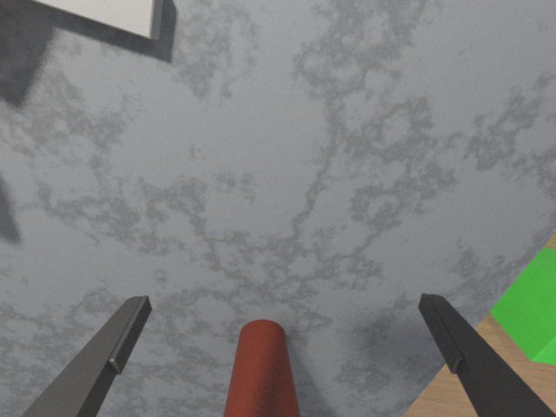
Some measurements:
Figure out whether the cup lies left or right of the hand. Tell me briefly.
Answer:
The answer is left.
Figure out whether point (2, 200) lies left or right of the hand. Tell me briefly.
Answer:
The answer is left.
Figure out whether point (222, 396) lies left or right of the hand. Tell me briefly.
Answer:
The answer is left.
Figure out whether point (191, 75) lies left or right of the hand. Tell me briefly.
Answer:
The answer is left.
As seen by the hand camera, should the hand move up or down to line up on the cup? Tell me briefly.
Answer:
The answer is down.
